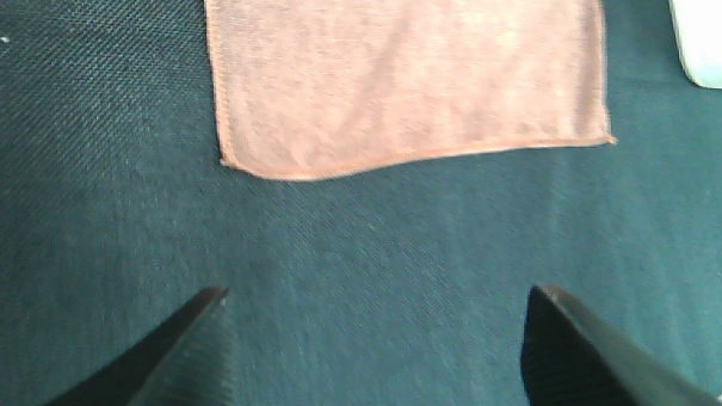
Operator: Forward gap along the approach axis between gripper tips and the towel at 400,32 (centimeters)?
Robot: That'd be 24.9 centimeters.
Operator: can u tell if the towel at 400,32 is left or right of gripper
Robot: Confirmed: right.
